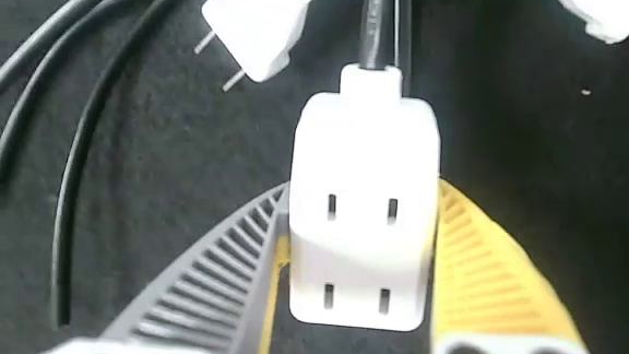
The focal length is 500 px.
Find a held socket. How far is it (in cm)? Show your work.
Position in the image: (366, 183)
Opposite edges: (352, 325), (374, 72)
Size in pixels = sqrt((374 - 352)^2 + (325 - 72)^2) = 254 px
Actual size: about 5.7 cm
Depth = focal length * actual size / size in pixels = 500 * 5.7 / 254 = 11.2 cm
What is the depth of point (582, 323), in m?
0.13
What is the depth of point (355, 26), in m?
0.13
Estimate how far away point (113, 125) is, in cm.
14.7
